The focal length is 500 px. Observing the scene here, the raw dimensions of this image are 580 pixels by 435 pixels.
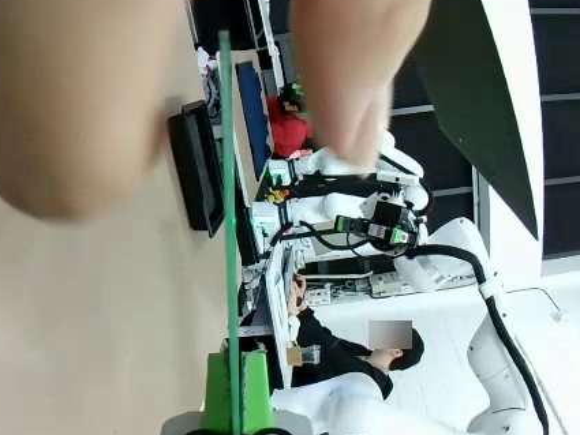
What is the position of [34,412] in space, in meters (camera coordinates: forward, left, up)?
(0.276, 0.166, -0.128)

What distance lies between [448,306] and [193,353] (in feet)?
15.101

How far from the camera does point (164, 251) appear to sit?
574mm

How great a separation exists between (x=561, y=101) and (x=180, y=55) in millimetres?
4701

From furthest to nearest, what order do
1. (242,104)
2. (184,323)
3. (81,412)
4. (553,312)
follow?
(553,312) → (242,104) → (184,323) → (81,412)

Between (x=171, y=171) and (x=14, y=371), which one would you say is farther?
(x=171, y=171)

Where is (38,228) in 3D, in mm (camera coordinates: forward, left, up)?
(322, 179, -6)

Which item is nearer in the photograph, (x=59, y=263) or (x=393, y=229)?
(x=59, y=263)

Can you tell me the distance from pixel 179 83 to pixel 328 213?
1283 mm

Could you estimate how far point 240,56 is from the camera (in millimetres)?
2160

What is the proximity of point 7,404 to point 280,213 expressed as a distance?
5.788ft

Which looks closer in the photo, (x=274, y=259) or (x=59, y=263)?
(x=59, y=263)

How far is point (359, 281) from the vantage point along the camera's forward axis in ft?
16.602

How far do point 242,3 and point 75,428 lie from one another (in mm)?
4483

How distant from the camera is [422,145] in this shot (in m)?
4.713

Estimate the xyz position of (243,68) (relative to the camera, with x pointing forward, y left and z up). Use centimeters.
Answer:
(216.9, 20.1, 67.6)

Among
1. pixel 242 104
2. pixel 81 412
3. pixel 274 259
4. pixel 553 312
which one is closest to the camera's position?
pixel 81 412

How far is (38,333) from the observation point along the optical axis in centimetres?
30.1

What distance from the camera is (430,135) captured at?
4676mm

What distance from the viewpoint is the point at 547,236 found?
4831mm

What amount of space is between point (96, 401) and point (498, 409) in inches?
31.46

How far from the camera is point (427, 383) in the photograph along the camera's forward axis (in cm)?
384.1

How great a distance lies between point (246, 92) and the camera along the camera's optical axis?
2.133m
